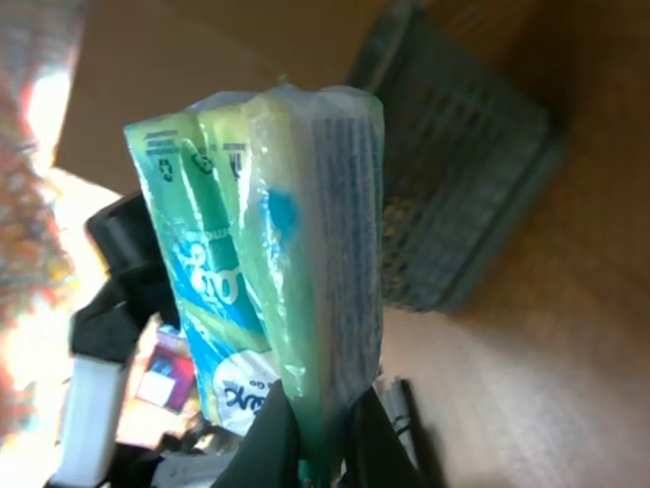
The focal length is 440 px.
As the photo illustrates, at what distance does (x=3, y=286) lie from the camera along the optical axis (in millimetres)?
3702

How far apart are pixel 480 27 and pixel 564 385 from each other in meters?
0.728

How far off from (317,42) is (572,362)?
660mm

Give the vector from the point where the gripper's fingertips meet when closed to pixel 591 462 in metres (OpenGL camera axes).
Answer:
(0.245, -0.166, -0.307)

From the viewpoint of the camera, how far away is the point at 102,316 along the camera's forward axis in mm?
418

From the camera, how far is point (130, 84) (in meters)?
0.899

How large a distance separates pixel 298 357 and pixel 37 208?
403.3 cm

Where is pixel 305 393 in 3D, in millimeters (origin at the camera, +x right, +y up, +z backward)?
(-4, -28, -81)

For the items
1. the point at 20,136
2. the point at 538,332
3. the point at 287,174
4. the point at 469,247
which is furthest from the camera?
the point at 20,136

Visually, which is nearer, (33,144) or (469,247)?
(469,247)

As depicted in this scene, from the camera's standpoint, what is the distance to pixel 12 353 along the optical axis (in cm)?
399.8

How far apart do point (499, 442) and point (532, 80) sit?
590 mm

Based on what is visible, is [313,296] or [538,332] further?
[538,332]

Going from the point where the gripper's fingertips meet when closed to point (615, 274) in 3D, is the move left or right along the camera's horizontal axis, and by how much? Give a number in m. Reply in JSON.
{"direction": "right", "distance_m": 0.303}

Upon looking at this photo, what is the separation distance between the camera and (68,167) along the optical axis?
102.1 centimetres

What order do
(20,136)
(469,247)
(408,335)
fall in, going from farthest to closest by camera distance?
(20,136) → (408,335) → (469,247)

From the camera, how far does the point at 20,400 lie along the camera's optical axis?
4.214m

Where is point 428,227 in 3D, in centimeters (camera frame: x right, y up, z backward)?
(14.6, 2.4, -62.4)

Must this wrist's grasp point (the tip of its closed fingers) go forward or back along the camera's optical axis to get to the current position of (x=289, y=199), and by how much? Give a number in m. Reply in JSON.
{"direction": "back", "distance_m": 0.021}

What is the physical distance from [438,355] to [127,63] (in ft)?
2.670

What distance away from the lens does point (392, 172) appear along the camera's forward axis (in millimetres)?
577

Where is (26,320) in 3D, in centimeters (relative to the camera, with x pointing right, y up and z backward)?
(-264.4, -67.8, -383.5)

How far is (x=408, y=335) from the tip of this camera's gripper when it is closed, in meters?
0.759

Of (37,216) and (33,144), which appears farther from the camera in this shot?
(37,216)

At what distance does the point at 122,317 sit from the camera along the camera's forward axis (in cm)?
42.0

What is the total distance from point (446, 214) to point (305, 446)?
57.0cm

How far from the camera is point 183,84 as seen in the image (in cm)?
87.6
